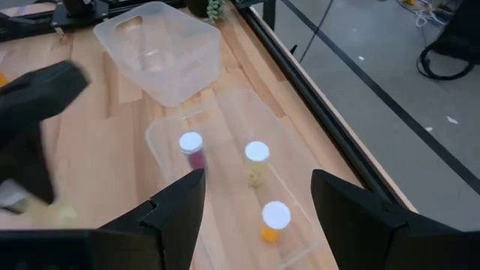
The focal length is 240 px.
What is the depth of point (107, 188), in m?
0.321
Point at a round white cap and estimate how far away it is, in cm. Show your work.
Location: (275, 213)
Edge pixels: (262, 215), (290, 215)
Apparent size = 290 - 262 = 28 px
True size ≈ 2.6 cm
Distance = focal length × true size / apparent size = 240 × 2.6 / 28 = 22.3 cm
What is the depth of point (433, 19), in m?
2.092
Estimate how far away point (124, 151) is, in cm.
35.7
